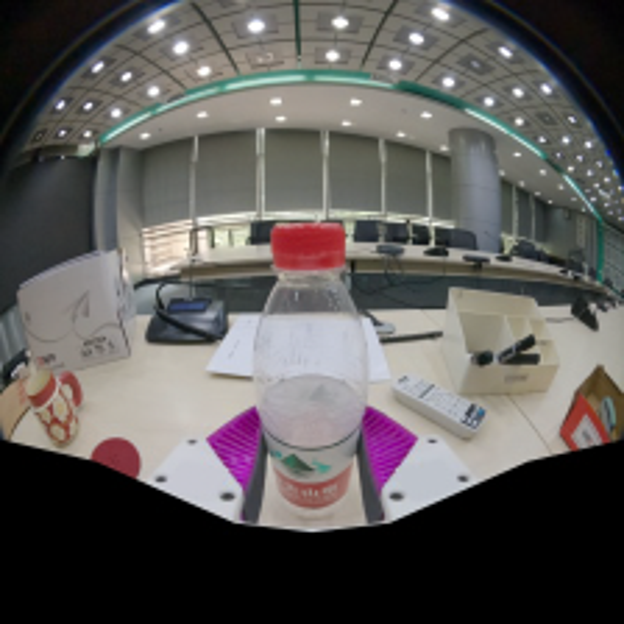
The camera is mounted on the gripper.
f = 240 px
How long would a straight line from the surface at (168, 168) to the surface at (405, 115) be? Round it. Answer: About 4.8 m.
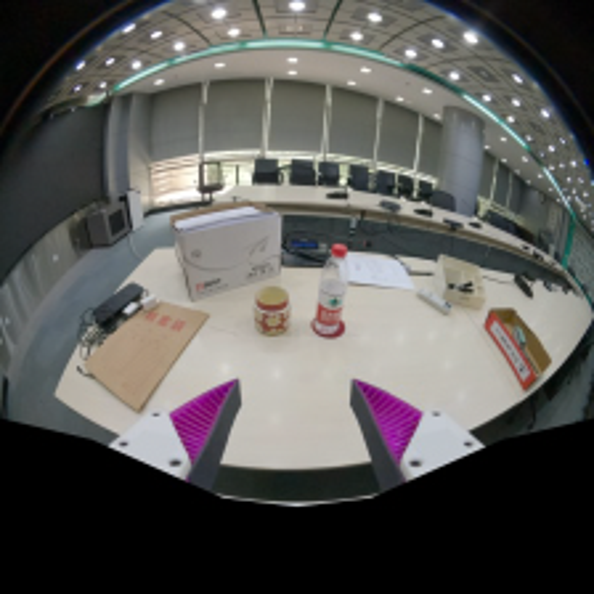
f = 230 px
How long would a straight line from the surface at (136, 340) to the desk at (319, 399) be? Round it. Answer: About 0.5 m.
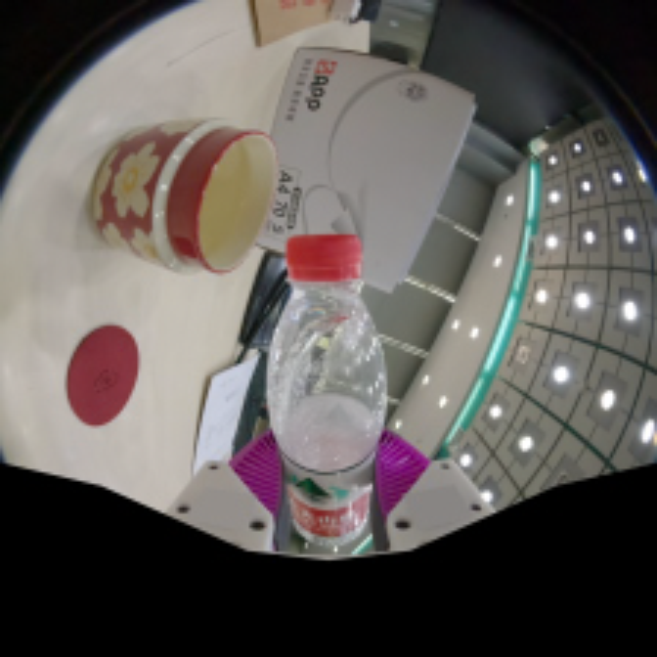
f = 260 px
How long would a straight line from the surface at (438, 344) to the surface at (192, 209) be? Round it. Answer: About 5.5 m.
